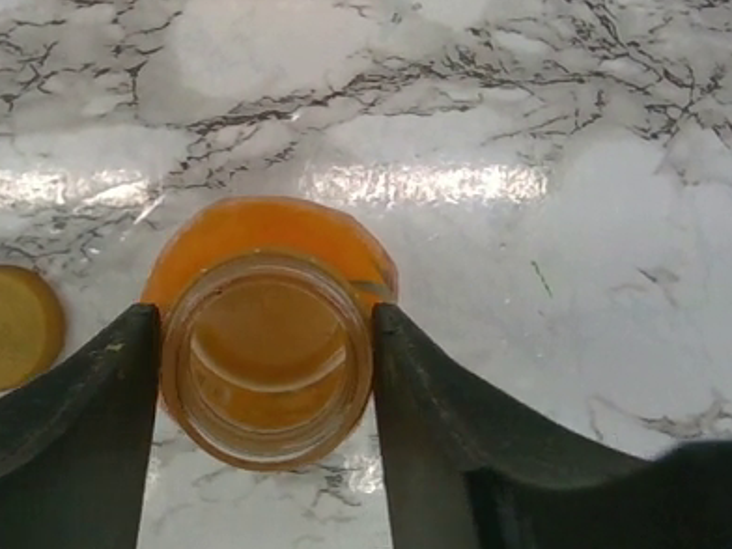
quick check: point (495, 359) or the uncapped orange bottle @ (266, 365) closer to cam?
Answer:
uncapped orange bottle @ (266, 365)
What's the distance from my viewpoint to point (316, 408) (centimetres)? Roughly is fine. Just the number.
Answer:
15
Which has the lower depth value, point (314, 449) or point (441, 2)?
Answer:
point (314, 449)
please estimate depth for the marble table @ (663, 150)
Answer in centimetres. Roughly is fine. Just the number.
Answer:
26
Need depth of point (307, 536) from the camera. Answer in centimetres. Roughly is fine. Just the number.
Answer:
25
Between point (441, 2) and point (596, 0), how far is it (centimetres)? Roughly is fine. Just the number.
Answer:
5
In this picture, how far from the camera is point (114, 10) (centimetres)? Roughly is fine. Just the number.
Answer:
23
